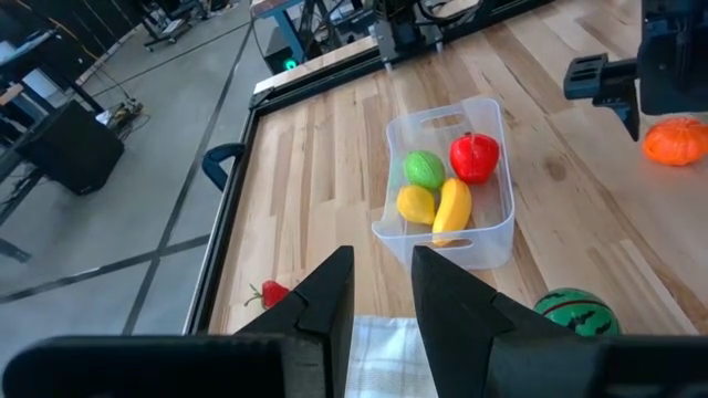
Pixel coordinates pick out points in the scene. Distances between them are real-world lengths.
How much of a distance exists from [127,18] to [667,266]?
6.68 meters

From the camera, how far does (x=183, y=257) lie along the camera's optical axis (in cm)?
201.7

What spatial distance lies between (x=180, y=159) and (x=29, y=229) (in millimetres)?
1596

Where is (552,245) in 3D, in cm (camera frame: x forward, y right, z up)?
(36.3, 20.0, -4.5)

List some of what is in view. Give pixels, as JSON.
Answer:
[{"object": "clear tupperware", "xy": [486, 111]}]

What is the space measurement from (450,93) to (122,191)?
10.131ft

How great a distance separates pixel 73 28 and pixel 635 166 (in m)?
5.80

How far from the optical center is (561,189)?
1.316 feet

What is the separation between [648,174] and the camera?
1.226 feet

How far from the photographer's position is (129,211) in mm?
2617

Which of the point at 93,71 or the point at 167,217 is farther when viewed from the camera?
the point at 93,71

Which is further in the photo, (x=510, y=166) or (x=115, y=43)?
(x=115, y=43)

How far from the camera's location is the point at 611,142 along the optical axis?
0.42m

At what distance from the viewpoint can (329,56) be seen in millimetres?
861

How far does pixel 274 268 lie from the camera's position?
0.49 metres

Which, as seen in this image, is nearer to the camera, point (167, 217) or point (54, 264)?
point (167, 217)

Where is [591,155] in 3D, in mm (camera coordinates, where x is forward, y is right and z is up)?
(415, 274, 55)

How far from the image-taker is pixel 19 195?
3094mm
